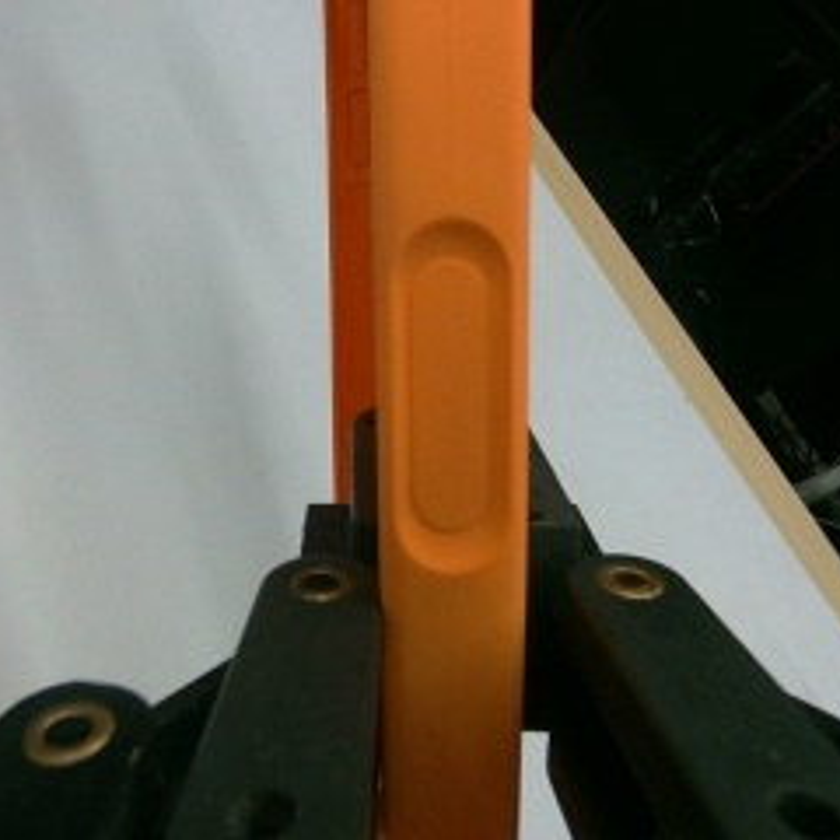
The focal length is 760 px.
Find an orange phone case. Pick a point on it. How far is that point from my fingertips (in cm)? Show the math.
Where the fingertips would meet: at (428, 476), depth ≈ 11.2 cm
Orange phone case: at (449, 47), depth ≈ 6.0 cm
Ahead = object depth - fingertip depth = 6.0 - 11.2 = -5.2 cm
Right of the fingertips ≈ -0.3 cm
Down from the fingertips ≈ -3.8 cm
Distance = √(ahead² + right² + down²) = √((-5.2)² + (-0.3)² + (-3.8)²) = 6.4 cm
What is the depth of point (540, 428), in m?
0.34
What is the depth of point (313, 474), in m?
0.25
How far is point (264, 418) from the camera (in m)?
0.26
